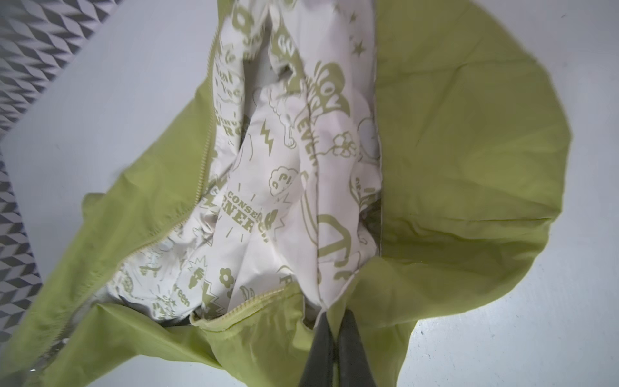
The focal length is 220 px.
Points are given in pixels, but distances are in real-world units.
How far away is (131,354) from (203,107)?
1.198 feet

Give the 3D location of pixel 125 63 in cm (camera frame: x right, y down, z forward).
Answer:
(-32.8, -20.8, 35.9)

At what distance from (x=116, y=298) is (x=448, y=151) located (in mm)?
481

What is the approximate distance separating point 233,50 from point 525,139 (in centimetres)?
26.2

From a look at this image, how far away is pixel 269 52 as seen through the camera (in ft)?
0.68

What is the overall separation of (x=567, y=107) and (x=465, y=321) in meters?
0.20

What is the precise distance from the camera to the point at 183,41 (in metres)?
0.31

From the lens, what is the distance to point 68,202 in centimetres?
43.5

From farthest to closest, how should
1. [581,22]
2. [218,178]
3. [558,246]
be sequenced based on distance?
[218,178], [558,246], [581,22]

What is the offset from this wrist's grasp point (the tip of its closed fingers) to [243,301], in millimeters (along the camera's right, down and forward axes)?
(-81, 49, 127)

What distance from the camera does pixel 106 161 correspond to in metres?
0.38

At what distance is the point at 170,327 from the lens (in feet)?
0.98

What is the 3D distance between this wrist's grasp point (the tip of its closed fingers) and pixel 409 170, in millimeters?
151

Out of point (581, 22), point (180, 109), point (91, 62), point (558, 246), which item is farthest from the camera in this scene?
point (91, 62)

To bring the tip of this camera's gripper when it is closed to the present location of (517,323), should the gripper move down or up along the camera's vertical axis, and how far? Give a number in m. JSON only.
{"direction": "down", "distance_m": 0.061}

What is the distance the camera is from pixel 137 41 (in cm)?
34.8

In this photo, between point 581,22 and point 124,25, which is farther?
point 124,25

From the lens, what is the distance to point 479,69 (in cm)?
18.8

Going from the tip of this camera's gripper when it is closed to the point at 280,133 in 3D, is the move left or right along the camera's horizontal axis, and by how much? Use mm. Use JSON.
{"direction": "left", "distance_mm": 39}

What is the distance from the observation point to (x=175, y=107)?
0.32 m

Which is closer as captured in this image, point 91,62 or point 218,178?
point 218,178

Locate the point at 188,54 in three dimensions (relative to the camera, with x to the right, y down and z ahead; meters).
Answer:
(-0.193, -0.191, 0.309)

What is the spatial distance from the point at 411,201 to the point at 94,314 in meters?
0.46

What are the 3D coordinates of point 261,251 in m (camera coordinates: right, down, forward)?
(-0.059, 0.049, 0.207)

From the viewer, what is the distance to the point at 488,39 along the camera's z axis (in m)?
0.18

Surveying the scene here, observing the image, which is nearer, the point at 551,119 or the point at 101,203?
the point at 551,119

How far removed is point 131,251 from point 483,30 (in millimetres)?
469
